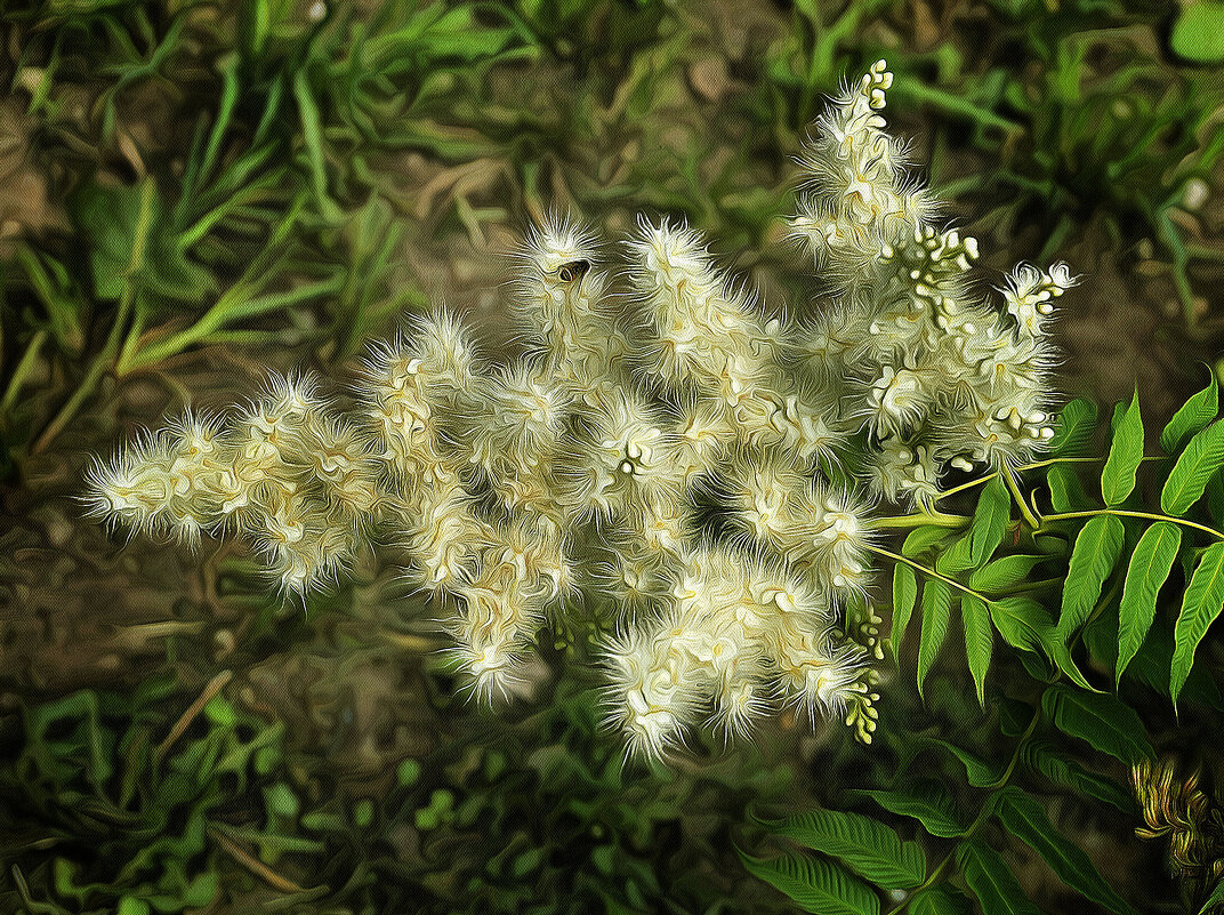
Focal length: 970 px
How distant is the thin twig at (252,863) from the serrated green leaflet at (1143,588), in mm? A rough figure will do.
209 mm
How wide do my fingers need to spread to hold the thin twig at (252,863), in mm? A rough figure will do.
4 mm
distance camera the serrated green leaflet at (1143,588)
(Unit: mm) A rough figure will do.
177 mm
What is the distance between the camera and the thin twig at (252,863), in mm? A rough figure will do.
239 mm
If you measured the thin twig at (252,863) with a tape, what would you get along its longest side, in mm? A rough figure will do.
28 mm
